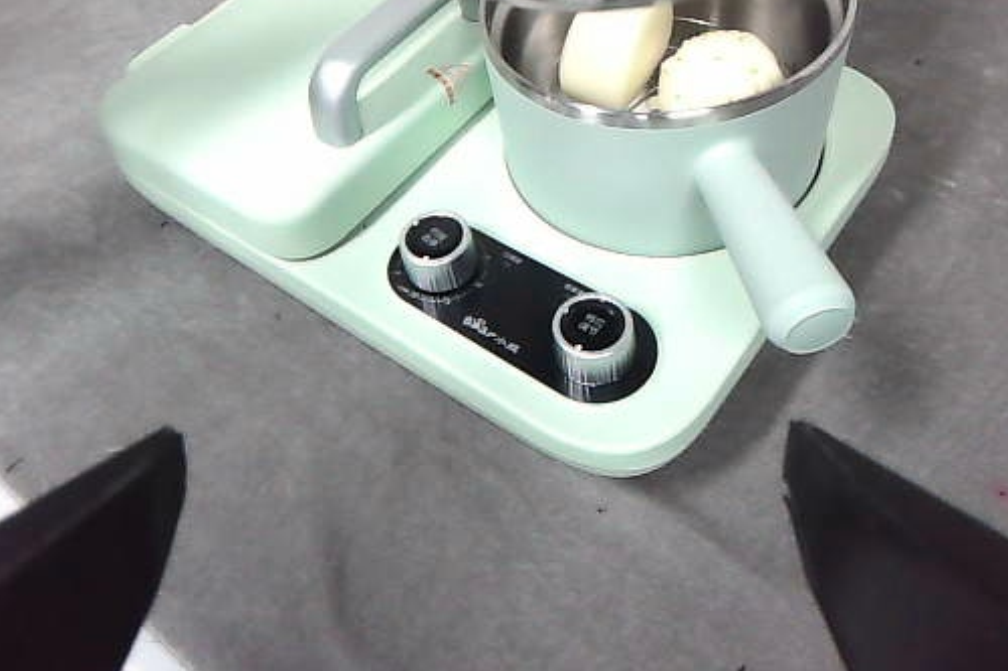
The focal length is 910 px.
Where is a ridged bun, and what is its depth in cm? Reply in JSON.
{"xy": [724, 67], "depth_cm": 38.5}
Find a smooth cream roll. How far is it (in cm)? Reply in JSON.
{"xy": [613, 53], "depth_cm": 40.2}
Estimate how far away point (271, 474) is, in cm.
42.1
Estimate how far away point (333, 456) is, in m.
0.42
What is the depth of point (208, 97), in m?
0.46
